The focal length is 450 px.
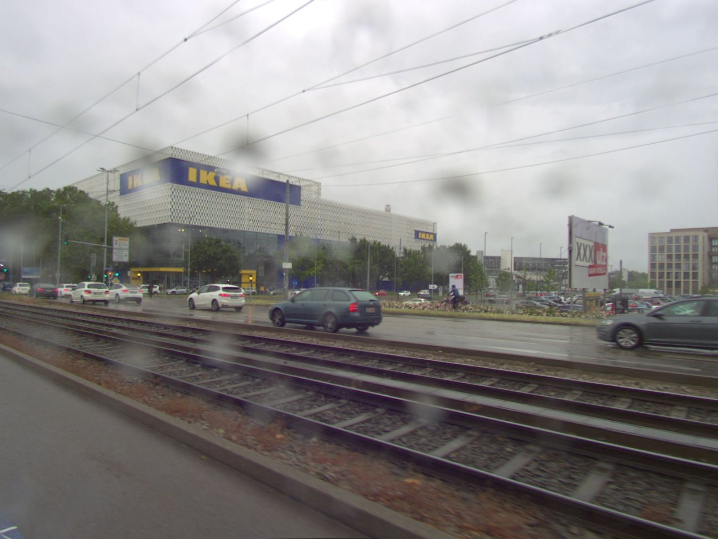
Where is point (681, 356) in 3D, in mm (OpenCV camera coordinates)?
(7974, 2109, 11761)

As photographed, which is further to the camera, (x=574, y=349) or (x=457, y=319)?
(x=457, y=319)

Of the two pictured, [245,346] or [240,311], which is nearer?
[245,346]

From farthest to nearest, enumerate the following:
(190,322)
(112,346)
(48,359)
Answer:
1. (190,322)
2. (112,346)
3. (48,359)

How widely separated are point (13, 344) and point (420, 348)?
10658 millimetres

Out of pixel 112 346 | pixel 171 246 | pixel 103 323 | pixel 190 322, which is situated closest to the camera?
pixel 112 346

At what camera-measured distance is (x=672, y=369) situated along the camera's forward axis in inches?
467

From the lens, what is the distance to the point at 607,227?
31.2m

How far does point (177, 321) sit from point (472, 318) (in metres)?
16.0

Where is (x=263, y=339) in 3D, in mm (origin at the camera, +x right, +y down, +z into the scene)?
(-3027, 2148, 13973)

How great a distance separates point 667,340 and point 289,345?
9.67 m

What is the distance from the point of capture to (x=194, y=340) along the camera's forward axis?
1444cm

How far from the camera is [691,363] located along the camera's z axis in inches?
457

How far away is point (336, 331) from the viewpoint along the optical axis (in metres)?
14.0

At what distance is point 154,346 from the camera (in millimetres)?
11827

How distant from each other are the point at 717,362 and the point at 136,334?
1608cm

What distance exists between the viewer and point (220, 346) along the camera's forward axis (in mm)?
13224

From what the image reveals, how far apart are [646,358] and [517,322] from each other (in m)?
11.9

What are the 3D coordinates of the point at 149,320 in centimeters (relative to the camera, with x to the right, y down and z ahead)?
(-979, 234, 2020)

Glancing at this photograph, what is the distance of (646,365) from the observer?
1213cm

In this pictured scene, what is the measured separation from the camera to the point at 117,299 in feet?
114

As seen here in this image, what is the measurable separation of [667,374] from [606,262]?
76.4ft

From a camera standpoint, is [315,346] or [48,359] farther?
[315,346]
